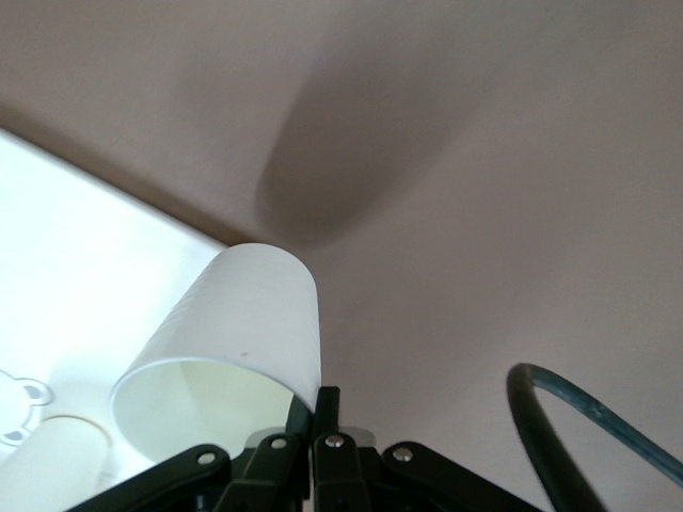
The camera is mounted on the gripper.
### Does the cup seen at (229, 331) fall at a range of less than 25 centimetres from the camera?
Yes

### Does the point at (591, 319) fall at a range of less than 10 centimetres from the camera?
No

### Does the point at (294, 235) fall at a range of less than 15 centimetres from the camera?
No

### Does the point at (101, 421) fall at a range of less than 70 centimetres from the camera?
Yes

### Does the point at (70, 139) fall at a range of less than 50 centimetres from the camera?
Yes

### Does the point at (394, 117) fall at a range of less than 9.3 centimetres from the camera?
No

